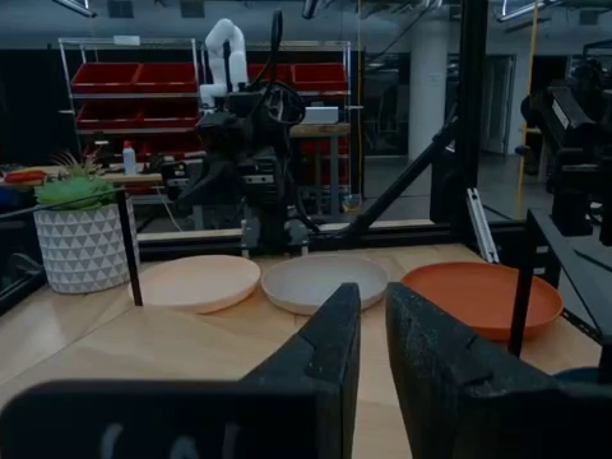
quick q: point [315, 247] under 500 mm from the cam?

No

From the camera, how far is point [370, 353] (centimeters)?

~43.4 cm

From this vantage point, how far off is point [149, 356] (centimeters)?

~36.2 cm

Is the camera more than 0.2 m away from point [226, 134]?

Yes

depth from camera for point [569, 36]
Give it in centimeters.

~403.0 cm

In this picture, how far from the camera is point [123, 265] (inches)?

~25.9 in

